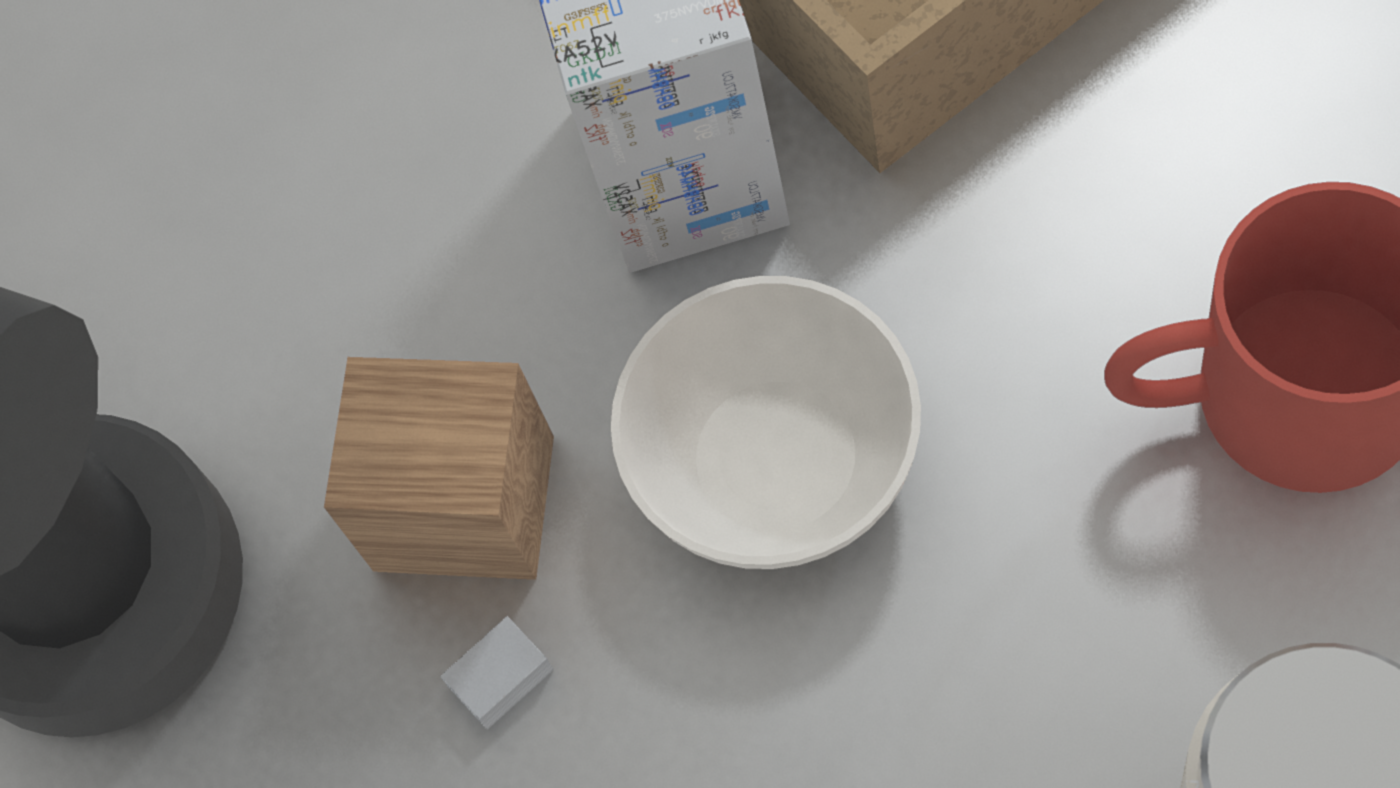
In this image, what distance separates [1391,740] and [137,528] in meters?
0.435

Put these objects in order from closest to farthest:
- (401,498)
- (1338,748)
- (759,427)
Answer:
(1338,748)
(401,498)
(759,427)

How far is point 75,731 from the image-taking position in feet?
2.939

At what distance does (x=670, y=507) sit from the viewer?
0.891 m

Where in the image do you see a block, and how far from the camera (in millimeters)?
(497, 672), 880 millimeters

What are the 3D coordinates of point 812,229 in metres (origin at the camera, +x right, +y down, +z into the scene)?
(0.043, -0.062, 0.948)

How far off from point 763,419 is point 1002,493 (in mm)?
91

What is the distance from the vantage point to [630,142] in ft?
2.829

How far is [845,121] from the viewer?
0.946 m

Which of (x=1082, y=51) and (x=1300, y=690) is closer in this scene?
(x=1300, y=690)

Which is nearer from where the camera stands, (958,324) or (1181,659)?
(1181,659)

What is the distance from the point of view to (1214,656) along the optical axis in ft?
2.838

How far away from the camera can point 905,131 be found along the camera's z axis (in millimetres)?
940

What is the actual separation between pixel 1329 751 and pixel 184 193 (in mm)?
510

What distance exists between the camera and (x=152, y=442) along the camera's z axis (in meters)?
0.909

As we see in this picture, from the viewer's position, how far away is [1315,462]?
0.857 m

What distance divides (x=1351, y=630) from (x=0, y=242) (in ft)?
1.762

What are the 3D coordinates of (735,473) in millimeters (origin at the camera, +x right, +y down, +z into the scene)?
(13, 29, 909)
